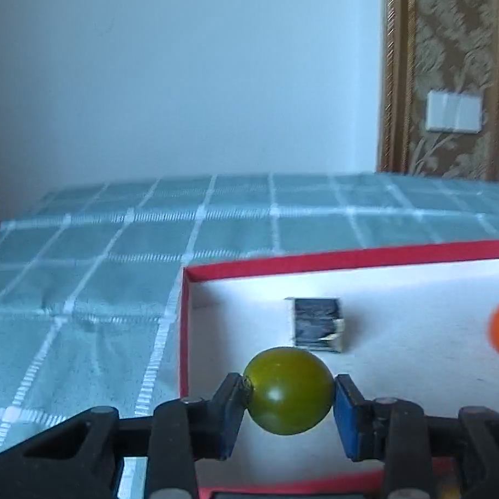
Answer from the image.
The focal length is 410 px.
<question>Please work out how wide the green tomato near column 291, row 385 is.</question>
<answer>2.8cm</answer>
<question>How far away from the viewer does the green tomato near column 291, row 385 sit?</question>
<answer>13.1cm</answer>
